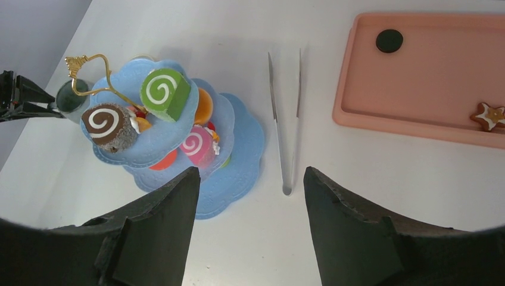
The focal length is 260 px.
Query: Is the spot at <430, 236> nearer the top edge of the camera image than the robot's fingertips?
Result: no
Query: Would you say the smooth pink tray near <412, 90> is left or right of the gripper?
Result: right
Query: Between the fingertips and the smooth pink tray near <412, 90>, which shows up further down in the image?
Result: the fingertips
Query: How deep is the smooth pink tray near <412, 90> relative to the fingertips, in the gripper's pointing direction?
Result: approximately 278 mm
